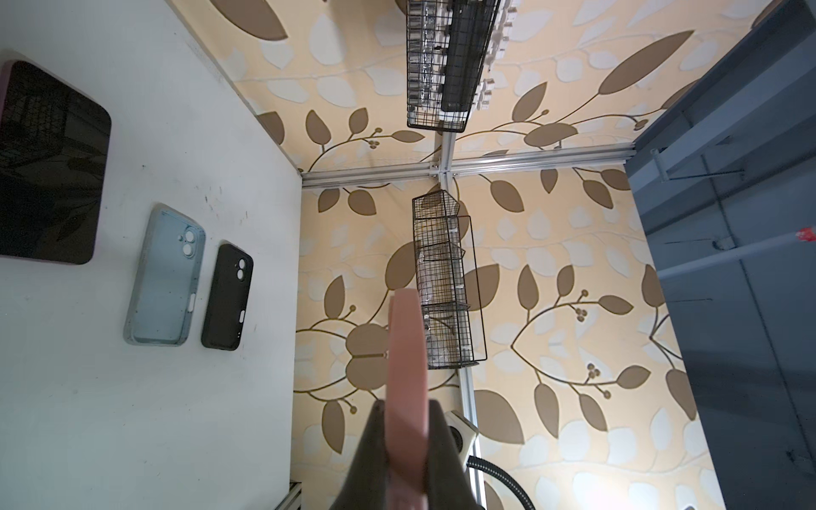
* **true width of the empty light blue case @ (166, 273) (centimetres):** 7
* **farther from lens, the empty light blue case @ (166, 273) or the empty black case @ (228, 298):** empty black case
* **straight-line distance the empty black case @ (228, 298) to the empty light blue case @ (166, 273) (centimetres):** 11
